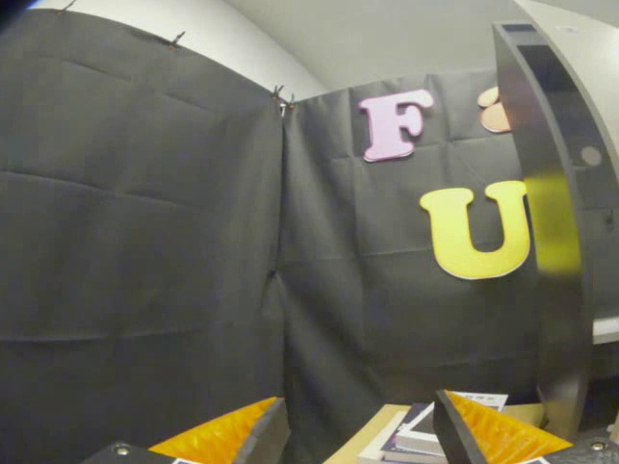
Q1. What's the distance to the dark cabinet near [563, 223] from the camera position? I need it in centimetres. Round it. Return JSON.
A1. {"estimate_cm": 35}

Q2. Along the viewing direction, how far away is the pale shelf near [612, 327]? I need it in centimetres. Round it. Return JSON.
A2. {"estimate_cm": 26}

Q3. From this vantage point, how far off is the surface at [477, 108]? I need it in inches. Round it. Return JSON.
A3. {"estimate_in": 37}

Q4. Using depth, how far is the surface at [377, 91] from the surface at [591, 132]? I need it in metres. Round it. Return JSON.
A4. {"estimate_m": 0.87}

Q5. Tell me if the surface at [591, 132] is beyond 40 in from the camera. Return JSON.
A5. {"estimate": false}

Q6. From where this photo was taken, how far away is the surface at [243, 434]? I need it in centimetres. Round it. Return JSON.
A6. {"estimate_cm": 10}

